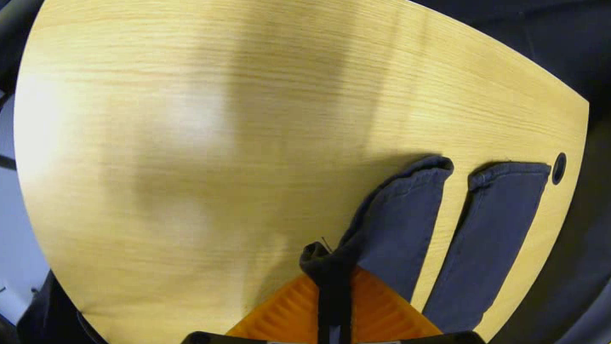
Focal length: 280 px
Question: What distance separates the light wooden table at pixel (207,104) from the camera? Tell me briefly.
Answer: Measured from the camera, the light wooden table at pixel (207,104) is 0.122 m away.

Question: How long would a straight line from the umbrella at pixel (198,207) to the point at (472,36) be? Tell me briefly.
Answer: The camera can't see the umbrella from here.

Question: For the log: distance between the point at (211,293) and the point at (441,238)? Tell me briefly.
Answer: Going straight from the point at (211,293) to the point at (441,238) covers 0.178 m.

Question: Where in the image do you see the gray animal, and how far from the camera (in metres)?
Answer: I'd need a view that shows the gray animal, and this one doesn't.

